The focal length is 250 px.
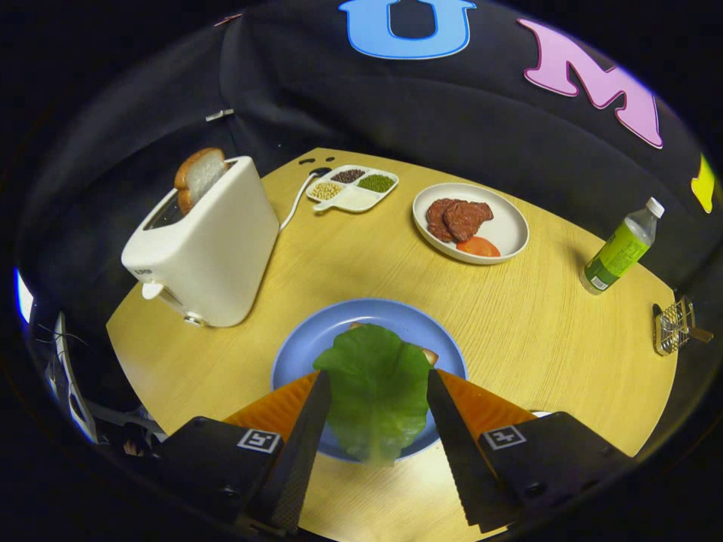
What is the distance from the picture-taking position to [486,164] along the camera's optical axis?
1.583 ft

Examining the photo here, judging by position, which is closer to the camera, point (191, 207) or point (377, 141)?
point (191, 207)

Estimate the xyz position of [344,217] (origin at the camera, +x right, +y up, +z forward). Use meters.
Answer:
(-0.031, 0.111, 0.434)

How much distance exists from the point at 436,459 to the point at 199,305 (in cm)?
32.7

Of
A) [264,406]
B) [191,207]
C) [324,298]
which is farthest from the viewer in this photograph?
[324,298]

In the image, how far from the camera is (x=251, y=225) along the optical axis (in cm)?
31.2

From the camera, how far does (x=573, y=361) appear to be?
220 mm

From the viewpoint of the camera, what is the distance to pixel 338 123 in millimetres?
606

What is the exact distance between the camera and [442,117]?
44.6cm

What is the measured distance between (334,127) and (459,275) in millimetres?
631

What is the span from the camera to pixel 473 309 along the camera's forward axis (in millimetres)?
296

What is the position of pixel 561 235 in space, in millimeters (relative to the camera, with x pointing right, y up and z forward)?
(402, 88, 376)

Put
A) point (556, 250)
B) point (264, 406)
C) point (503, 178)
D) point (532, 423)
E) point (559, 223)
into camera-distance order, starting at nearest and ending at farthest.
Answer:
point (532, 423), point (264, 406), point (556, 250), point (559, 223), point (503, 178)

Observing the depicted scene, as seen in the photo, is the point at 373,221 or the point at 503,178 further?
the point at 503,178

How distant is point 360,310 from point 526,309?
23.0 centimetres

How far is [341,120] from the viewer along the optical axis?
59.5 centimetres

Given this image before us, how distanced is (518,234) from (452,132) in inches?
12.86

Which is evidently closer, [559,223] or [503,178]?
[559,223]

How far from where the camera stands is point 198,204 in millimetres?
216

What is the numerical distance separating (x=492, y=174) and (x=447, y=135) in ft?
0.501

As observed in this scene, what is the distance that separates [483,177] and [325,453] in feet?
2.195

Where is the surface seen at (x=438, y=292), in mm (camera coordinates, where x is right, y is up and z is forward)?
(103, -33, 318)

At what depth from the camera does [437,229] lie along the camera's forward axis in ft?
1.213
